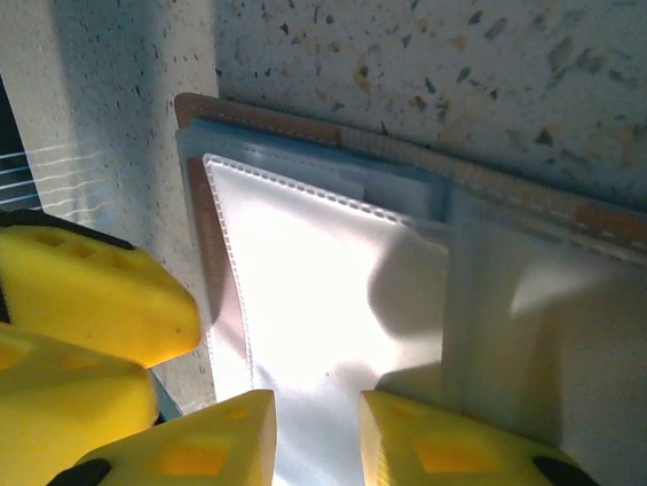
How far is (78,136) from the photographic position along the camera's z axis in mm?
257

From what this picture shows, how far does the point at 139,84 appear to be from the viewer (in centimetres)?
15.8

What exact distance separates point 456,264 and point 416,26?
0.036 meters

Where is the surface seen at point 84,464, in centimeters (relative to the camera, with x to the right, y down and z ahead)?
(-3.4, 3.1, 6.1)

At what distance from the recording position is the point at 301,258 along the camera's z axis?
0.307ft

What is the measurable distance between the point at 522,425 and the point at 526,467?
1.0 centimetres

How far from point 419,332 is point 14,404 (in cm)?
7.0

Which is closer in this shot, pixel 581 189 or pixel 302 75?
pixel 581 189

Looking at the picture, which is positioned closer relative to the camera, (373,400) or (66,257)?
(373,400)

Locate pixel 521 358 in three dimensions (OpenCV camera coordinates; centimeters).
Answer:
(2.9, 1.7, 6.6)

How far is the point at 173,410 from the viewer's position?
0.275 metres

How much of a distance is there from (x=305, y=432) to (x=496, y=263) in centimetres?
7.7

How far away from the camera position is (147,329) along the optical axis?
0.126 metres

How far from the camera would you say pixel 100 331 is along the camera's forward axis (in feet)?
0.417

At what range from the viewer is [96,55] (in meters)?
0.185

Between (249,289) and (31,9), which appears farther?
(31,9)

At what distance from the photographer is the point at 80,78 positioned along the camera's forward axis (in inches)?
8.45
